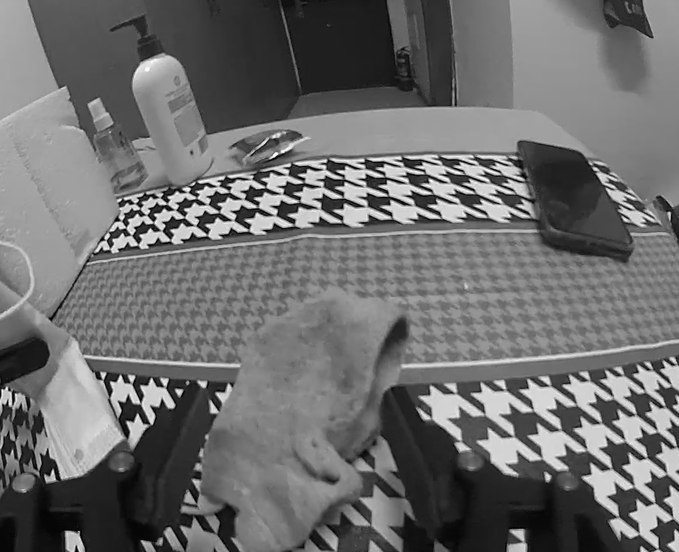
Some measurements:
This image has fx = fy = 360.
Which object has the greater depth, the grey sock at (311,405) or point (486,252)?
point (486,252)
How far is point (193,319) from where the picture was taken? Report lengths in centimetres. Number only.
20.3
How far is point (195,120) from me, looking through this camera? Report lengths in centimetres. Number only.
34.2
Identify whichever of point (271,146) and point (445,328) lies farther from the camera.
point (271,146)
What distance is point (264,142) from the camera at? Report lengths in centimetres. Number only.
33.9
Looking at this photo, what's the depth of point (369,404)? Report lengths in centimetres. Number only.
12.6
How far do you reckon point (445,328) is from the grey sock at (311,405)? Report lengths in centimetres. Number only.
8.6
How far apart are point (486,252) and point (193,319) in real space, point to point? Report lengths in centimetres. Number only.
18.9
